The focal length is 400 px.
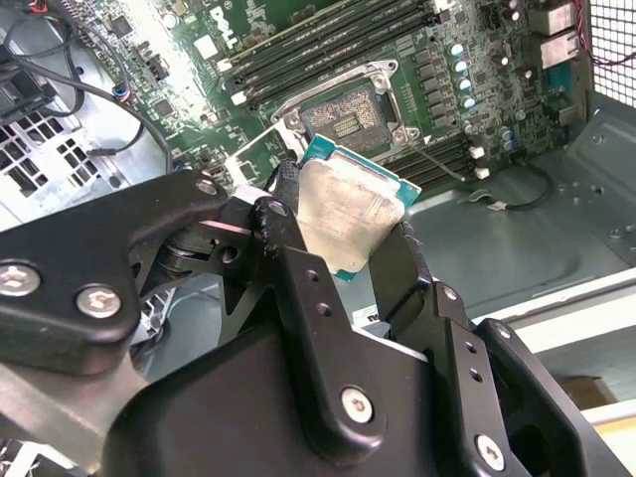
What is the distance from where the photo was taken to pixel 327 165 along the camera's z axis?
13.8 cm

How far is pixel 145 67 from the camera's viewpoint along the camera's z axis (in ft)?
0.926

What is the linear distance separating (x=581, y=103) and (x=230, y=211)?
0.285 meters

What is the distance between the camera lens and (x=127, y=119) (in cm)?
31.5

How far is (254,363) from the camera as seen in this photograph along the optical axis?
0.223ft

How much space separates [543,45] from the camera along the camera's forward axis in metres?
0.254

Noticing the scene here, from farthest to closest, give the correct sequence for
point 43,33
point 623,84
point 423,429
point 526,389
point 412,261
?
point 43,33, point 623,84, point 412,261, point 526,389, point 423,429

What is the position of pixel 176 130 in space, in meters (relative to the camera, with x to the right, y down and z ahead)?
(-0.110, -0.083, 0.309)

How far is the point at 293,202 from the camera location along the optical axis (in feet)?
0.410

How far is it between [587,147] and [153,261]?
0.922ft

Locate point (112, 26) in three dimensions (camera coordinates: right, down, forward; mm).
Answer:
(-139, -144, 267)

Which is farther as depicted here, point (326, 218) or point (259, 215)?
point (326, 218)

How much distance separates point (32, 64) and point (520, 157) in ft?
1.202

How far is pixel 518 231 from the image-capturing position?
28.0 cm

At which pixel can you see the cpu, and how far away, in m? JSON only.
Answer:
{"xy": [347, 210], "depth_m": 0.147}

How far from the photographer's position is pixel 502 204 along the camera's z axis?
0.306 meters

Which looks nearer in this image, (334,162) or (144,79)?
(334,162)

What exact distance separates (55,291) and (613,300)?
0.261 meters
